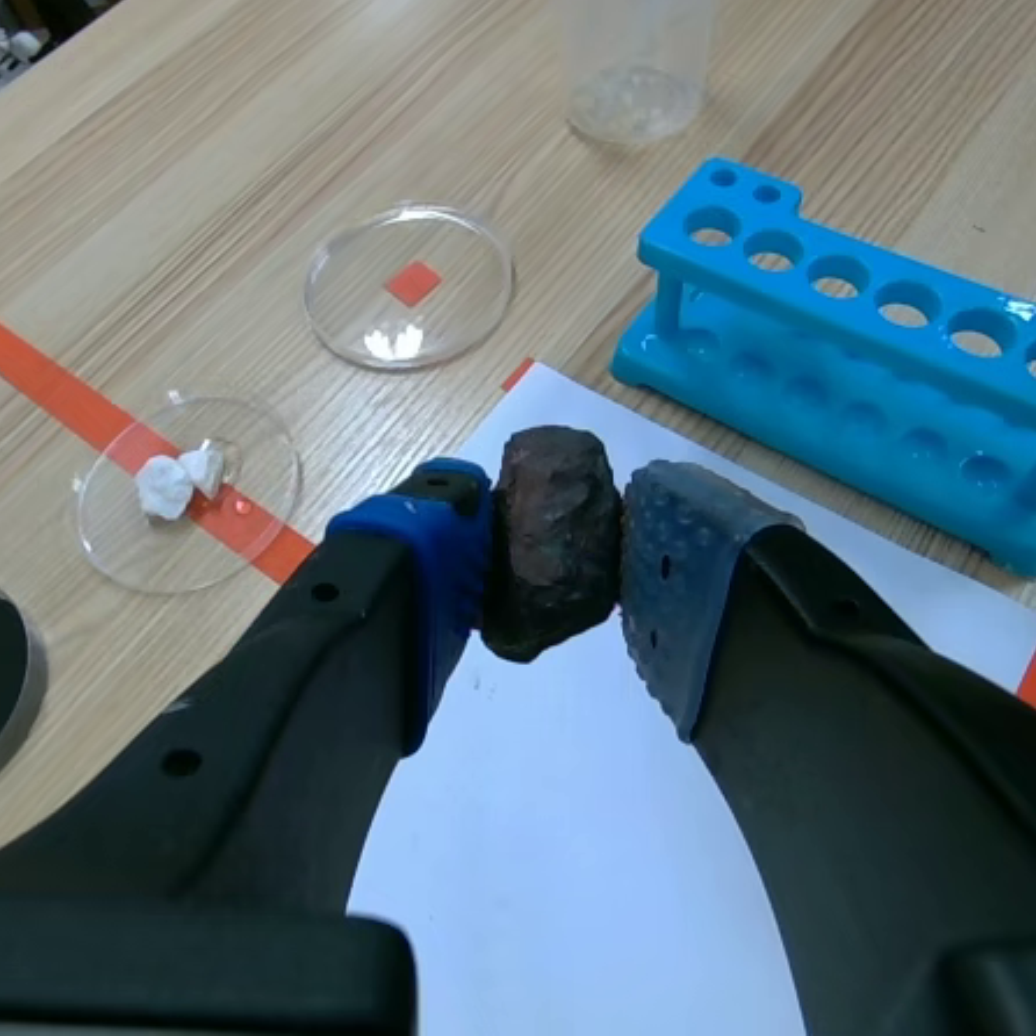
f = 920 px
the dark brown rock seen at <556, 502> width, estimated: 0.7 inches.
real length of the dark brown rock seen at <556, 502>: 1.2 inches.
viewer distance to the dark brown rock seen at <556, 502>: 4.8 inches.
